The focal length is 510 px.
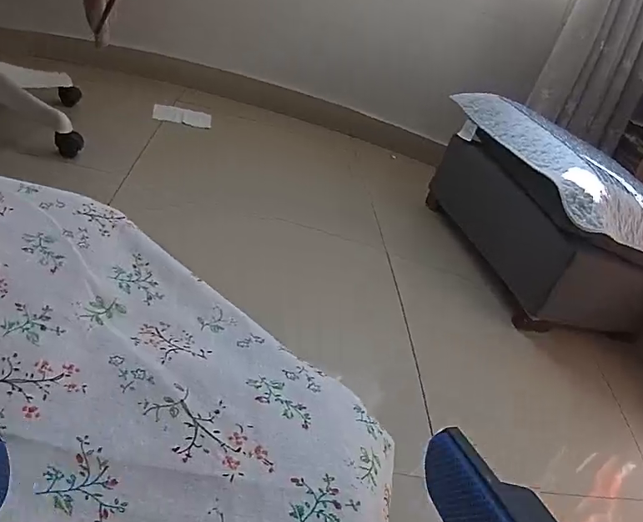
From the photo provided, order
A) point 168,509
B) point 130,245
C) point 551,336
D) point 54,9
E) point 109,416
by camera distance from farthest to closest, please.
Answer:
point 54,9 > point 551,336 > point 130,245 > point 109,416 > point 168,509

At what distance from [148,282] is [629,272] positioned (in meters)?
1.104

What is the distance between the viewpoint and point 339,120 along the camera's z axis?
1.739 m

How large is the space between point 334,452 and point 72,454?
15.3 centimetres

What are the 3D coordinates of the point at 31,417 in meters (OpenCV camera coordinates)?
(-0.156, 0.085, 0.239)

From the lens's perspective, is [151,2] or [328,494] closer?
[328,494]

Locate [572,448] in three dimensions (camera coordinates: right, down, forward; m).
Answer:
(0.480, 0.328, 0.828)

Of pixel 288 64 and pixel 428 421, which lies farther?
pixel 288 64

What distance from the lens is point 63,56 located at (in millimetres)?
1500

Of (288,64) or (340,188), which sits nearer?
(340,188)

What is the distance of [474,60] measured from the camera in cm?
165.4

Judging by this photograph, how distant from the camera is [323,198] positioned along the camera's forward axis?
4.103 feet

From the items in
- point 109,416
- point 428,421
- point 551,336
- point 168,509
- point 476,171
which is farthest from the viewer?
point 476,171

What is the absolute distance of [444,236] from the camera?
4.407 feet

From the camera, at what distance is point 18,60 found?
1404mm

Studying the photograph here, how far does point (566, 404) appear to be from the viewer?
0.932 metres

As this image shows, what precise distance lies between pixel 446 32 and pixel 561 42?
39.8 centimetres

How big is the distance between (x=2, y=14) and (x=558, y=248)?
185.8 cm

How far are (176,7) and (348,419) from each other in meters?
1.578

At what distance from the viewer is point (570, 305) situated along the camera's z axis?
1.079 m

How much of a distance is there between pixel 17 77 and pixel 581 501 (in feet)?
4.802

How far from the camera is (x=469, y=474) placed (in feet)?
0.307

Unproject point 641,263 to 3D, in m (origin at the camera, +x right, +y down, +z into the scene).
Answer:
(0.773, -0.009, 1.057)
